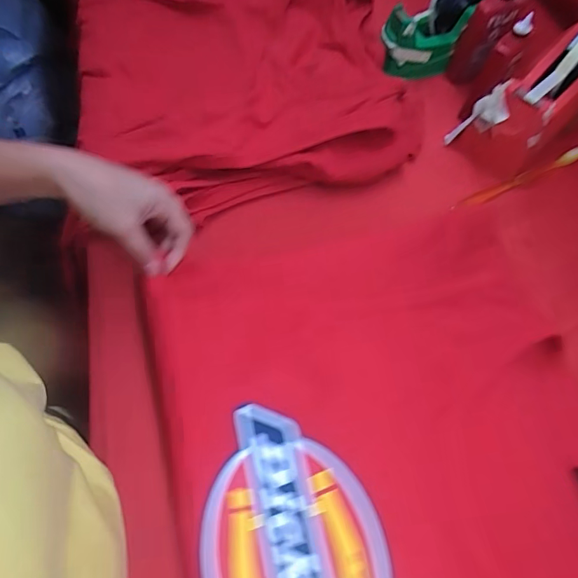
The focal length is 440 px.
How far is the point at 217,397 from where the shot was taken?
401mm

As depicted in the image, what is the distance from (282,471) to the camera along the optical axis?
1.208 ft

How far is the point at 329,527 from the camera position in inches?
13.97

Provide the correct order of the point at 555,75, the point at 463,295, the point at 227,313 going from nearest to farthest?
the point at 227,313, the point at 463,295, the point at 555,75

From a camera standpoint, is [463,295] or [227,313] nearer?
[227,313]

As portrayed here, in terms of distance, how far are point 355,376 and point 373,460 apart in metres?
0.07

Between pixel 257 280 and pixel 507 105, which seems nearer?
pixel 257 280

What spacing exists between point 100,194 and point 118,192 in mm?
15

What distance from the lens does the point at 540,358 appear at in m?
0.42

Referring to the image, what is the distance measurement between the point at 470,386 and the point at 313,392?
0.14m

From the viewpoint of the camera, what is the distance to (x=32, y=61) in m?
1.08

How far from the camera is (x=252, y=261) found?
454mm

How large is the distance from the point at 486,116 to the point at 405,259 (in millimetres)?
187

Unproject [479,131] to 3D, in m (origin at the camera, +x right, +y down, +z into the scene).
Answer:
(0.210, -0.176, 0.523)

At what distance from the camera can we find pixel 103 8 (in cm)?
63.9

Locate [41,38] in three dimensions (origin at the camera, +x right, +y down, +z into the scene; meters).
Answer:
(-0.632, -0.637, 1.081)

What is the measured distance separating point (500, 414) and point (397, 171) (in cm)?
27.7

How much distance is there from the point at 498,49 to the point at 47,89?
110.1cm

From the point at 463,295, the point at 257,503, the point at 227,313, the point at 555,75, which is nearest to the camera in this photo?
the point at 257,503

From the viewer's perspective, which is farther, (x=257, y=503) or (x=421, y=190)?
(x=421, y=190)

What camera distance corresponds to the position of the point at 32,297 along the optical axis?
0.55 meters

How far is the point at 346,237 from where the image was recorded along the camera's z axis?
486 mm

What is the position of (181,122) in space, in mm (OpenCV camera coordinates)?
(-122, -186, 490)
